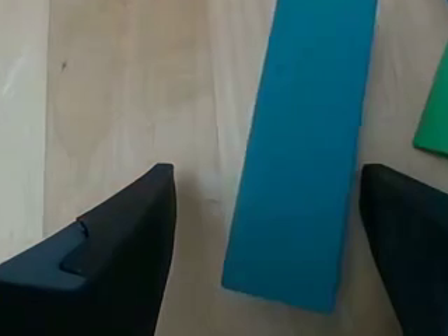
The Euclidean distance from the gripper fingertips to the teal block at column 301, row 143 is 1.9 cm.
